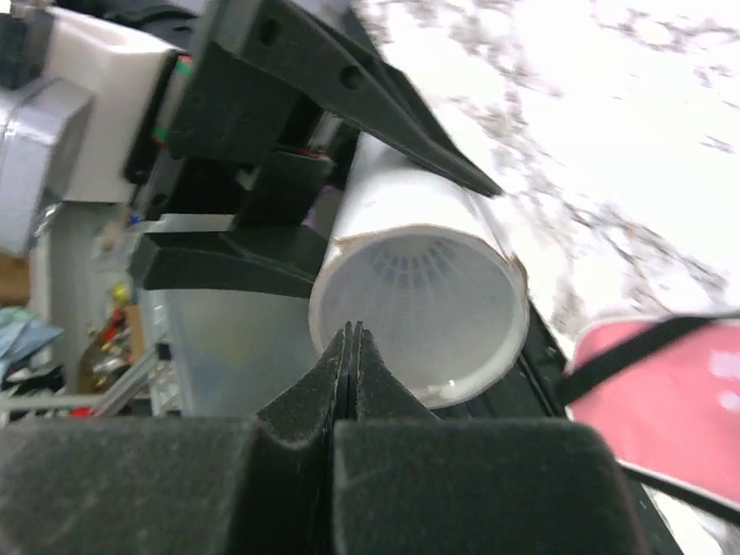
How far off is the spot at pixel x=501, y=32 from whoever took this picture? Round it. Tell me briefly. The spot at pixel x=501, y=32 is at a depth of 45 cm.
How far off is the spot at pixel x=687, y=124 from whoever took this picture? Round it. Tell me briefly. The spot at pixel x=687, y=124 is at a depth of 33 cm.
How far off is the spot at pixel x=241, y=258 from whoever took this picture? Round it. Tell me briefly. The spot at pixel x=241, y=258 is at a depth of 18 cm.
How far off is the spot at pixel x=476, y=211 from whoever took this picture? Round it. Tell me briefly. The spot at pixel x=476, y=211 is at a depth of 16 cm.
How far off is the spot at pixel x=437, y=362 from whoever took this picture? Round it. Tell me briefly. The spot at pixel x=437, y=362 is at a depth of 16 cm.
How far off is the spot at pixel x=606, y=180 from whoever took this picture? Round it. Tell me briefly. The spot at pixel x=606, y=180 is at a depth of 36 cm.
